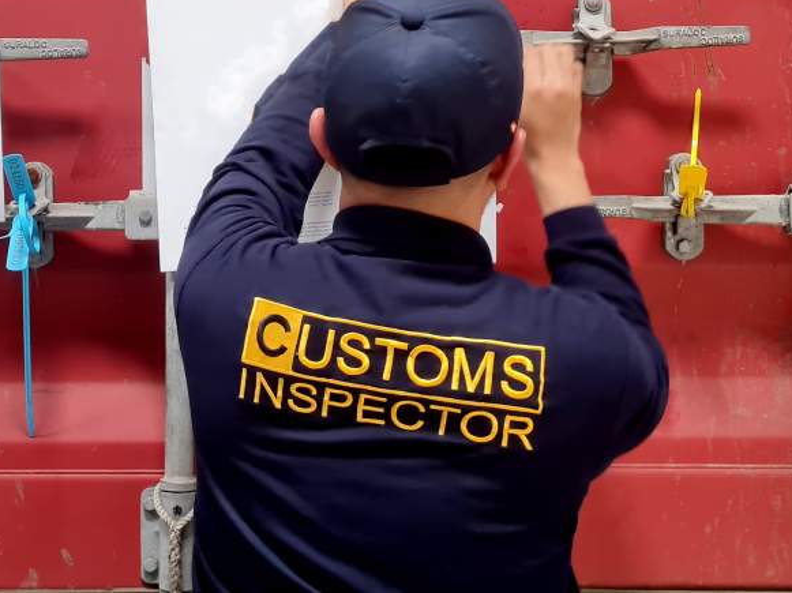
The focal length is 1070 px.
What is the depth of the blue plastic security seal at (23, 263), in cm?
140.7
